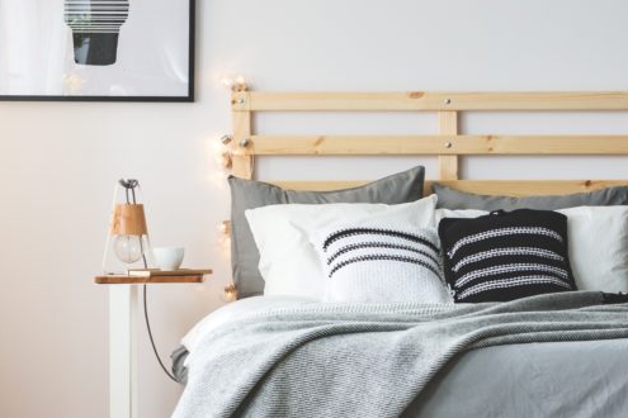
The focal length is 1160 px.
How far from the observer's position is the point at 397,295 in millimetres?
3491

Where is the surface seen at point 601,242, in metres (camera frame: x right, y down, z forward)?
(0.94, 0.11, 3.83)

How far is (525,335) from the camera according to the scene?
9.62ft

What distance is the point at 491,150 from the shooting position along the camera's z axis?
4201 mm

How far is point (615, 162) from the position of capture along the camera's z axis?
4.26 metres

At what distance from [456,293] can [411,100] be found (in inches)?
34.2

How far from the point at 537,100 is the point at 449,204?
20.0 inches

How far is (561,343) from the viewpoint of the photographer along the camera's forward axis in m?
2.92

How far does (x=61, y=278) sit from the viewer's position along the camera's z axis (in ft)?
13.6

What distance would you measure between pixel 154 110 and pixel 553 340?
1848 millimetres

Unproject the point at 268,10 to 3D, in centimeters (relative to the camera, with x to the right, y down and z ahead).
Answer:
(-17, -72, 421)

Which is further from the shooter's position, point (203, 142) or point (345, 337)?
point (203, 142)

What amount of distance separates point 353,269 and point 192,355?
607 mm

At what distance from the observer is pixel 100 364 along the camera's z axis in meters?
4.14

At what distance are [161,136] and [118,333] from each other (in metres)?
0.87

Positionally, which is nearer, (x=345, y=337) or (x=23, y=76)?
(x=345, y=337)

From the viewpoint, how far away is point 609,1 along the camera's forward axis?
14.0 feet

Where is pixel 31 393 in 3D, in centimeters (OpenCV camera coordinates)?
(-102, 66, 414)

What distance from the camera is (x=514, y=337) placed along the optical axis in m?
2.91

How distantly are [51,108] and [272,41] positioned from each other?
84cm

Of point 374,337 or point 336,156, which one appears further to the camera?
point 336,156
